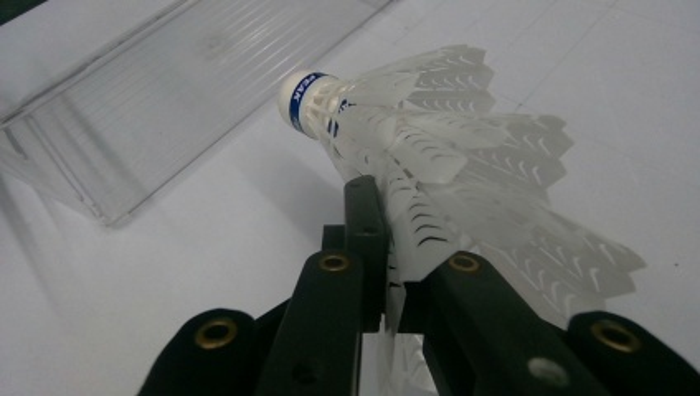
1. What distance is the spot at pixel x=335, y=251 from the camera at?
7.7cm
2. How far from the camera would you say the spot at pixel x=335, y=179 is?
18.9cm
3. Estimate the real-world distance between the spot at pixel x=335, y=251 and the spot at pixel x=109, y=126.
22.4cm
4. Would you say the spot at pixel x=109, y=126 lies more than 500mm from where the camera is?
no
